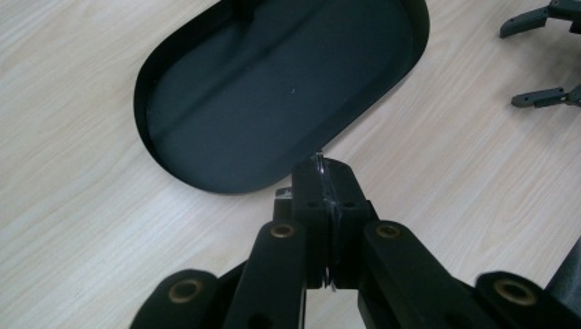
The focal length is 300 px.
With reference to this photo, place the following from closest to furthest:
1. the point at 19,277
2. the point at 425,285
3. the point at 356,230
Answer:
the point at 425,285, the point at 356,230, the point at 19,277

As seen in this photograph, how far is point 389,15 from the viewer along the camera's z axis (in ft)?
1.047

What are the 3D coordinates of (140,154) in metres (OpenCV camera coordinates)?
(-0.128, -0.008, 0.255)

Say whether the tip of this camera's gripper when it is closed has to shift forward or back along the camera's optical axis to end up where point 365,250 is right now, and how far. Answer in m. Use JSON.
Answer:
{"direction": "back", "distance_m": 0.041}

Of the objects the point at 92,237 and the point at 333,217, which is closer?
the point at 333,217

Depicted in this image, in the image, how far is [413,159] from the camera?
0.293m

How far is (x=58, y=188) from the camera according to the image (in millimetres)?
240

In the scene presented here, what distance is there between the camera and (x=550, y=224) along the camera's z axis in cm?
30.7

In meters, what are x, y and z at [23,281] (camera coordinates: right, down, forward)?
(-0.203, 0.090, 0.225)

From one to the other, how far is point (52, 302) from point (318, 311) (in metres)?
0.210

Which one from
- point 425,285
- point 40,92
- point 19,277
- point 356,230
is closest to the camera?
point 425,285

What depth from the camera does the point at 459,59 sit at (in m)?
0.324

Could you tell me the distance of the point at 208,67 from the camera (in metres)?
0.278

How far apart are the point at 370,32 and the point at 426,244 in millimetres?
223

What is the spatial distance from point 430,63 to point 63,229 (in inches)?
14.89

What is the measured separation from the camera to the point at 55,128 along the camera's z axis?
248 mm

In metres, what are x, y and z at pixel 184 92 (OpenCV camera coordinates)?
(-0.096, -0.065, 0.270)

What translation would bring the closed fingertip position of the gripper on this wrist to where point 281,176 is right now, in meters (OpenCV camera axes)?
(-0.018, 0.004, 0.157)

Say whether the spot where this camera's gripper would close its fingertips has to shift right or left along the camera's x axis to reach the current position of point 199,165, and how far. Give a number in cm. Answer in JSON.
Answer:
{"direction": "left", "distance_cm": 9.0}

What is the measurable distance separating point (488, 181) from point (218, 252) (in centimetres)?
27.5

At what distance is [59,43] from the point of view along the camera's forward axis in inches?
10.28

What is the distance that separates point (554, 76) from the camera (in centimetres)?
34.1

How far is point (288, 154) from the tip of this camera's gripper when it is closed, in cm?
16.3

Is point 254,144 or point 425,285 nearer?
point 425,285

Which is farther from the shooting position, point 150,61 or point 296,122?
point 296,122

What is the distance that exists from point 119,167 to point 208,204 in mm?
81

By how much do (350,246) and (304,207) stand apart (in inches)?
0.64
